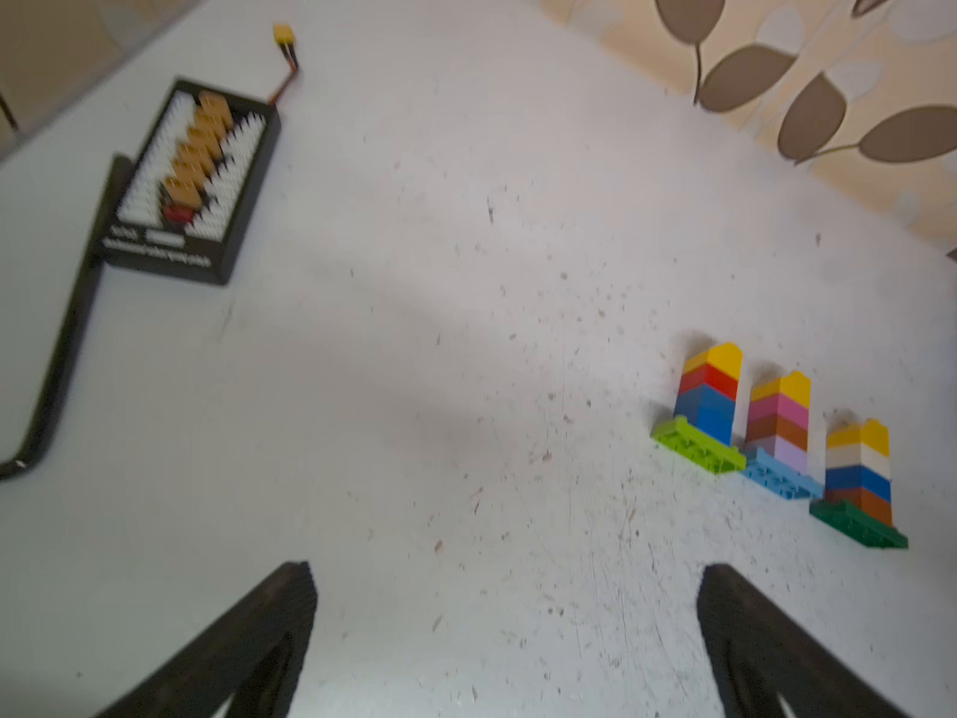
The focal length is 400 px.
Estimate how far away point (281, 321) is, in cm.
27.2
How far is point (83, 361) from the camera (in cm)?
23.2
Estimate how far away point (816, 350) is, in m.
0.415
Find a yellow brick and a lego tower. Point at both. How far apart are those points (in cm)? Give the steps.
Yellow brick: pixel (725, 357), depth ≈ 33.4 cm
Lego tower: pixel (697, 432), depth ≈ 30.0 cm
Offset in the image plane ≈ 6.6 cm
Depth offset = 33.4 - 30.0 = 3.4 cm
Total distance = sqrt(offset in the image plane^2 + depth offset^2) = sqrt(6.6^2 + 3.4^2) = 7.4 cm
